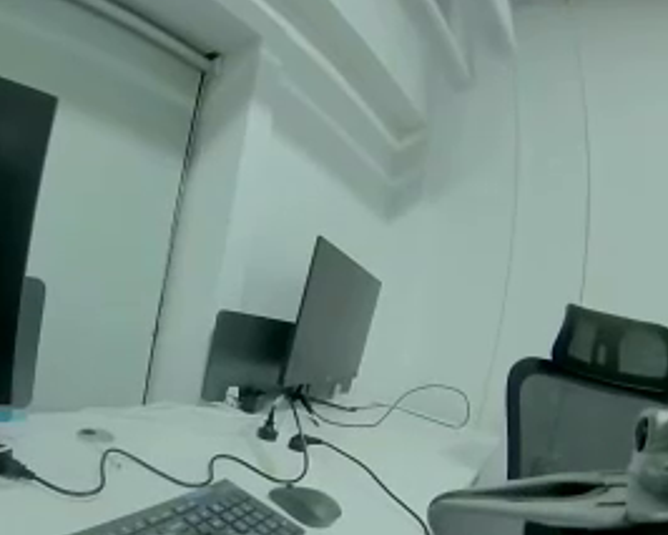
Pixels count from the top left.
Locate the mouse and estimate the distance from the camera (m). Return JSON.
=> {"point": [307, 506], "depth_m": 0.443}
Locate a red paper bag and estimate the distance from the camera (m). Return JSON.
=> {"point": null, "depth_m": null}
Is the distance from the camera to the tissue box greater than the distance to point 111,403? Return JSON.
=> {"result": null}
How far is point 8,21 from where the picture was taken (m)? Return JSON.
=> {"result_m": 0.620}
